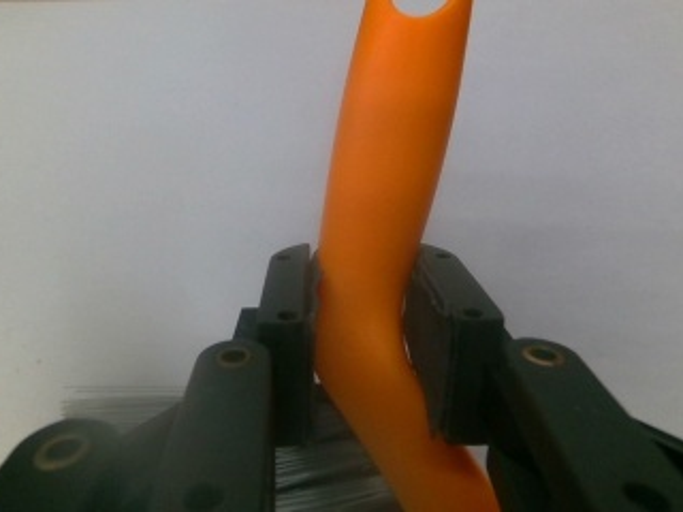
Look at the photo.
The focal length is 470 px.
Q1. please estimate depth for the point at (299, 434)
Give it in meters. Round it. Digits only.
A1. 0.08

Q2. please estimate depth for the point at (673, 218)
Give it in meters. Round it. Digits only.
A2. 0.17

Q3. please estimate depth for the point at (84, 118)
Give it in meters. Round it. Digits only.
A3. 0.25

